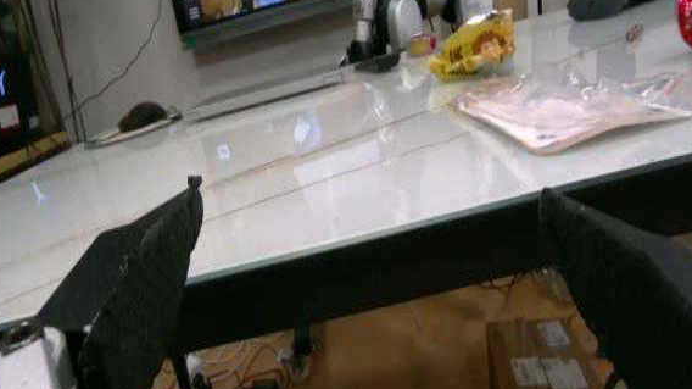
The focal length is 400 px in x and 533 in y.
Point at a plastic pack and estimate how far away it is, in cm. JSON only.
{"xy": [550, 110], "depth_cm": 33.7}
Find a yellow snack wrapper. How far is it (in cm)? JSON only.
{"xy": [483, 43], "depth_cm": 50.4}
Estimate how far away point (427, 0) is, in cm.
105.8
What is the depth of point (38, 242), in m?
0.360
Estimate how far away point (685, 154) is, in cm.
22.6
